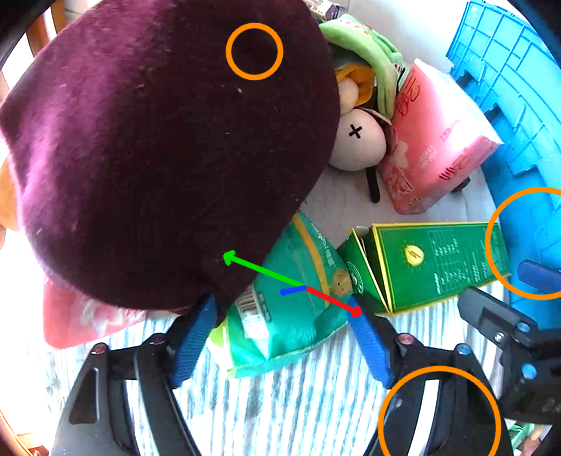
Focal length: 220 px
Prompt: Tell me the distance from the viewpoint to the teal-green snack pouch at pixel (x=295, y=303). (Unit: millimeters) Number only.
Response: 126

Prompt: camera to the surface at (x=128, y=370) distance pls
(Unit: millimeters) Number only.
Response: 53

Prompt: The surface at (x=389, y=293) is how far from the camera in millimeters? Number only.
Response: 110

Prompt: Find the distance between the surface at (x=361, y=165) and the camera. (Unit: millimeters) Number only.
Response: 179

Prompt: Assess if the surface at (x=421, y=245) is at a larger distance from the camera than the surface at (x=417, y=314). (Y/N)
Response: N

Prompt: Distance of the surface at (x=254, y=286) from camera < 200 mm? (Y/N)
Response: Y

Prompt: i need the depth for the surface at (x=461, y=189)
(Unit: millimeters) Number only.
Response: 213

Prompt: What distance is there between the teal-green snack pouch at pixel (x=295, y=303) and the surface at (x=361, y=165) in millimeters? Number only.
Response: 130

